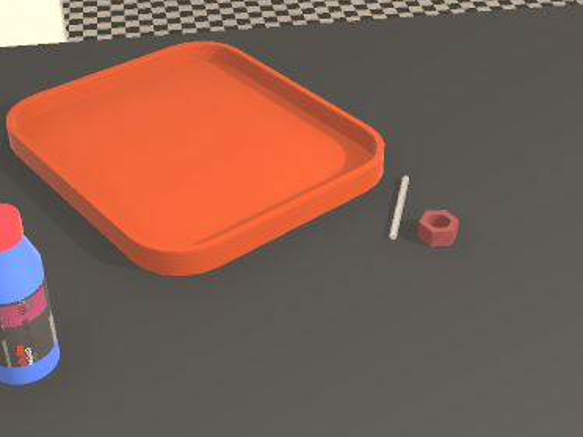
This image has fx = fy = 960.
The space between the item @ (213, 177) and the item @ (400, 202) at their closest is 1.7cm.
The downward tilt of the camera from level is 37°.
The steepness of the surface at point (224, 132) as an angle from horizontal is 0°.
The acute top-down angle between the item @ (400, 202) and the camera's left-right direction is 77°.
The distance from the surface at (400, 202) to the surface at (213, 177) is 15.0cm.
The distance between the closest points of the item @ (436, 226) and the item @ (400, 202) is 1.5cm.
